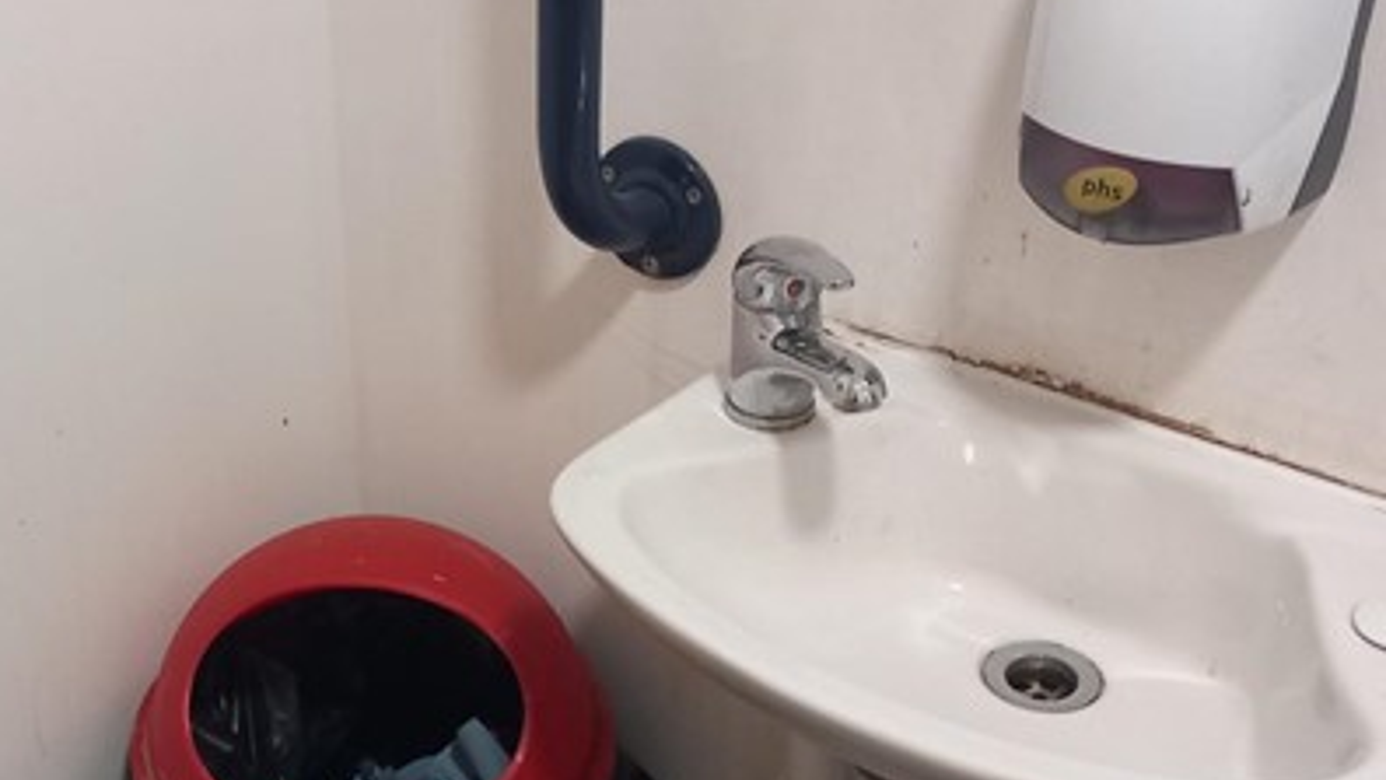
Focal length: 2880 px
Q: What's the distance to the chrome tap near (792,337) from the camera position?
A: 174 cm
